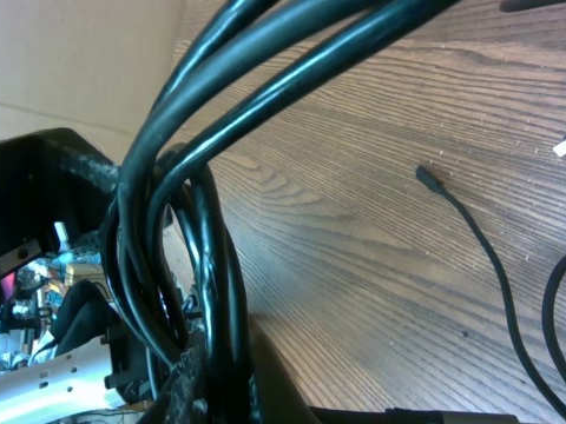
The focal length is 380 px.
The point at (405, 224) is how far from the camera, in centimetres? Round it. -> Approximately 33 cm.
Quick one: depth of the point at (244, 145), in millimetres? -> Approximately 548 mm.
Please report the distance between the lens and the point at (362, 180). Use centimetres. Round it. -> Approximately 37 cm.
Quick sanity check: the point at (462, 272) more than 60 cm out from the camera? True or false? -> False.
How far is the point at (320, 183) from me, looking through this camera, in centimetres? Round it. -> Approximately 42 cm.
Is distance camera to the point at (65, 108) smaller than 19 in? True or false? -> False.
